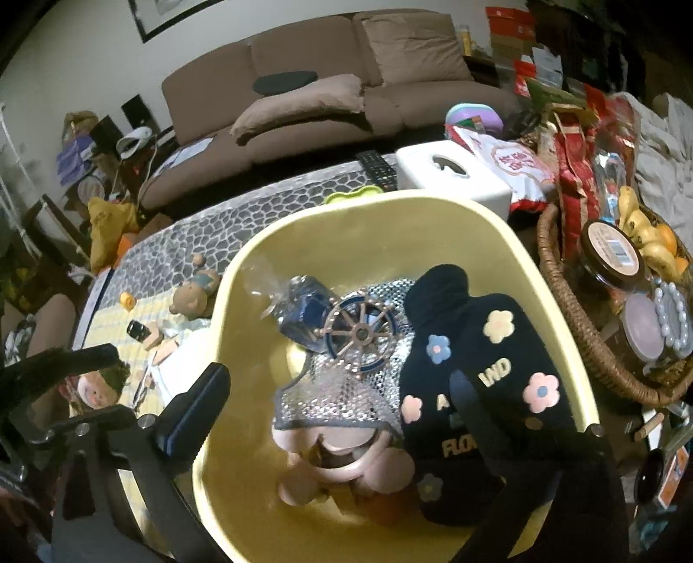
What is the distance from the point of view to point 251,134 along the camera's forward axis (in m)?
0.876

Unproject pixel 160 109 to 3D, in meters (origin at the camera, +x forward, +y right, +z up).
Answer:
(1.158, -1.185, 1.178)

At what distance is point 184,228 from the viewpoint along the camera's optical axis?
560 mm

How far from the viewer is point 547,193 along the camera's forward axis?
0.311m

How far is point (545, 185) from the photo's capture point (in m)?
0.313

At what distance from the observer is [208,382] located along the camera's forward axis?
8.9 centimetres

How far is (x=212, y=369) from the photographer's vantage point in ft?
0.321

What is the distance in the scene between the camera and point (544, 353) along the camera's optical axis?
0.112m

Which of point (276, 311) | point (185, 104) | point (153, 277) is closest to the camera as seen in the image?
point (276, 311)

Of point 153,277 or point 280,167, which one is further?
point 280,167

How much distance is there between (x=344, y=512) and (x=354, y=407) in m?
0.113

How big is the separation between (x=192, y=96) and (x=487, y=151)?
5.237ft

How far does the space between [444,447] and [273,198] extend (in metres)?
0.537

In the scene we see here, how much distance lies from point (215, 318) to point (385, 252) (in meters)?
0.154

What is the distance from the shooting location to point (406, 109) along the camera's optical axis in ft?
2.850

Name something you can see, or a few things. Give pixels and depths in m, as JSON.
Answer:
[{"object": "navy flowered pouch", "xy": [498, 355], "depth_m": 0.132}, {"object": "wheel trinket", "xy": [362, 331], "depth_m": 0.212}, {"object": "pale yellow tub", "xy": [433, 208], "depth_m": 0.197}]

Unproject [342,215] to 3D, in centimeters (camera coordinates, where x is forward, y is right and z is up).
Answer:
(21.0, 0.2, 5.9)

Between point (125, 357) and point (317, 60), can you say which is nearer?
point (125, 357)
